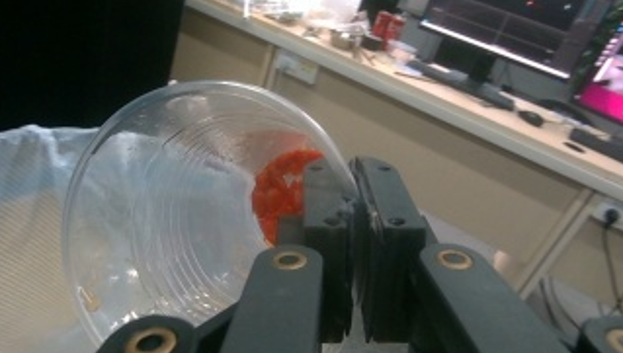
I want to know how far the spot at pixel (557, 57) is from the camera. Use m. 1.55
Say whether the spot at pixel (69, 41) sits closer to the lens than the spot at pixel (422, 135) does. (Y/N) Y
What's the camera depth reading for the spot at pixel (249, 24) in m? 1.58
What's the camera's distance to the spot at pixel (379, 49) in m? 1.68
